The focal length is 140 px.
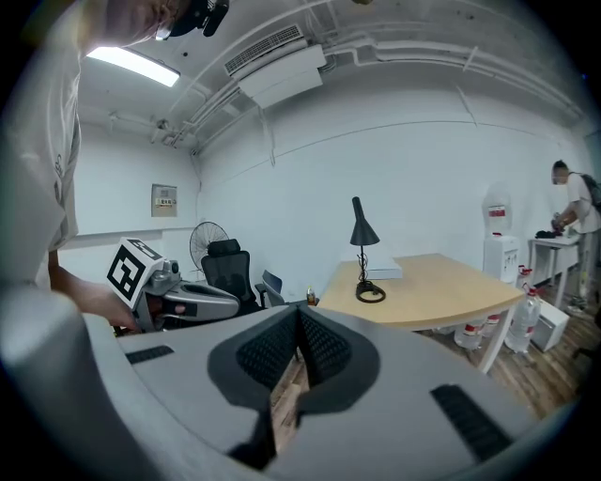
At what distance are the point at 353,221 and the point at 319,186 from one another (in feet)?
1.735

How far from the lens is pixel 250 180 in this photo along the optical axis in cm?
188.0

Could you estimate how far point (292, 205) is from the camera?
5.426 feet

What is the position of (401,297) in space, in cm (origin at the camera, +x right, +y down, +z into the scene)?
(47.3, 28.3, 56.0)

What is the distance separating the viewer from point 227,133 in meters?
2.015

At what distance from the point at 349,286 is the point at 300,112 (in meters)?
2.086

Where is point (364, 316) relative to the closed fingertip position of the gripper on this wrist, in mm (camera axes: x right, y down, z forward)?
(260, 261, 390)

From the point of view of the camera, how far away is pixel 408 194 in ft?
3.815

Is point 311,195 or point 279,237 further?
point 279,237

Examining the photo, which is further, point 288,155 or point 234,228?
point 234,228

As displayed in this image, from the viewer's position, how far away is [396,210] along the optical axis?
4.018 feet

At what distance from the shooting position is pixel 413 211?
1156 millimetres

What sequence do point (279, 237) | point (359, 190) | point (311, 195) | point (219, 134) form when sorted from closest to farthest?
point (359, 190) → point (311, 195) → point (279, 237) → point (219, 134)

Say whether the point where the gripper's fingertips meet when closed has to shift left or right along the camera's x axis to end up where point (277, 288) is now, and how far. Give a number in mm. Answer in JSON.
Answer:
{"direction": "left", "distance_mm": 219}

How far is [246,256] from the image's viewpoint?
153.9cm

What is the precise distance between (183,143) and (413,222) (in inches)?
147.55

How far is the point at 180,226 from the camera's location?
2082 mm

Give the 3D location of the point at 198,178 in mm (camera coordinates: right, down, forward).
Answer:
(-2079, -1206, 2370)

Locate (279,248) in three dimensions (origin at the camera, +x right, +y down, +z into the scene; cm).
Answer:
(-28.1, 13.7, 177.4)

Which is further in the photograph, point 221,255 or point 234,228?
point 234,228

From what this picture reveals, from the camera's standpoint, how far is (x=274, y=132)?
167.7cm

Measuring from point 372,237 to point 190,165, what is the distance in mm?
3311

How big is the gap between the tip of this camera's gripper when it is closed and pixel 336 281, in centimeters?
89.4

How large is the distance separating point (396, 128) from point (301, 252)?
5.769 feet

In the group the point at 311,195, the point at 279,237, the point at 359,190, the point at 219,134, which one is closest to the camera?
the point at 359,190

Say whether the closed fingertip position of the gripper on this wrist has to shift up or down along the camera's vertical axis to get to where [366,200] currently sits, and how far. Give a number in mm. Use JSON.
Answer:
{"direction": "up", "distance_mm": 428}

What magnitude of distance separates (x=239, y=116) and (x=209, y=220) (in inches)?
73.06
